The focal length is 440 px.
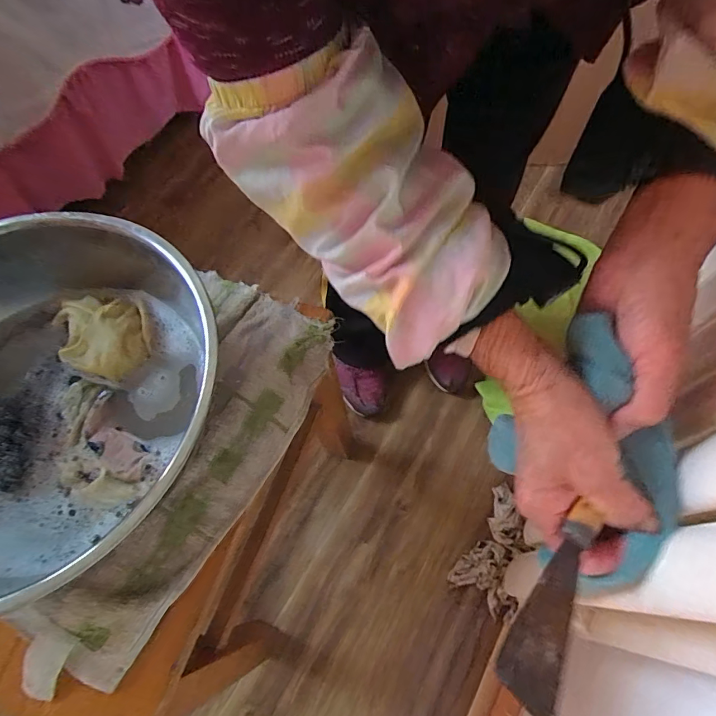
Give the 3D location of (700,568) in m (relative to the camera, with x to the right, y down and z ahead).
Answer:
(0.166, 0.102, 0.215)

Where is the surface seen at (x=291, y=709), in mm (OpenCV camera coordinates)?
(-102, 539, 682)

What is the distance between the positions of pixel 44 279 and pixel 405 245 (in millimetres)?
466

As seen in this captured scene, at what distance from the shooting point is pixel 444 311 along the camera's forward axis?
0.244 m

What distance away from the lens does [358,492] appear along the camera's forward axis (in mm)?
821

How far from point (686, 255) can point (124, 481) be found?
410mm

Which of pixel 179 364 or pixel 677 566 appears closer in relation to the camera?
pixel 677 566

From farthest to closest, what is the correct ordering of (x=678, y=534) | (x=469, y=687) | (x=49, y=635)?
(x=469, y=687) → (x=49, y=635) → (x=678, y=534)

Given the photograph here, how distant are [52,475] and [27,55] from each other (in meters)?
0.903

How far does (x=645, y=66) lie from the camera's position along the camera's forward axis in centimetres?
23.7

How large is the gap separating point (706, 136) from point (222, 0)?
0.231m

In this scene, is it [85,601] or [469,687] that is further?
[469,687]

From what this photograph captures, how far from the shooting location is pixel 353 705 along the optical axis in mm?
685

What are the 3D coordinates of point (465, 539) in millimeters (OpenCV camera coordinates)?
(186, 314, 770)

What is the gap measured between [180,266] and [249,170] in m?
0.145

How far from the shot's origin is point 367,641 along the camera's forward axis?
2.367ft

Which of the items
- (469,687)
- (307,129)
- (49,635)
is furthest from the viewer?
(469,687)

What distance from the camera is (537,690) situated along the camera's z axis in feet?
0.696

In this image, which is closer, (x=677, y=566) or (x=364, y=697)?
(x=677, y=566)

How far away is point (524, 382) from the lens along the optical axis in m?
0.258

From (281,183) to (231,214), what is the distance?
0.924m

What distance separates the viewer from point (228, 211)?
1.083 m

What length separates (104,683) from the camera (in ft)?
1.041
